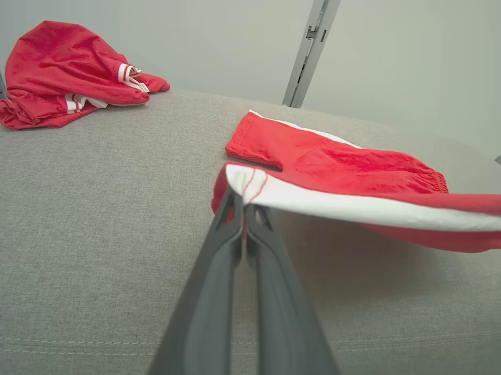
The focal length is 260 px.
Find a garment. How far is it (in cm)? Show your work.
Position in the image: (70, 76)
Opposite edges: (60, 22), (87, 113)
Size in the image = √((87 − 60)² + (113 − 22)²) = 95 px
True size ≈ 13.4 cm
Distance = focal length × true size / size in the image = 260 × 13.4 / 95 = 36.7 cm
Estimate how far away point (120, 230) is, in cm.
24.5
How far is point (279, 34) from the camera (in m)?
0.785
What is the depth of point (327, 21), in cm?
76.8
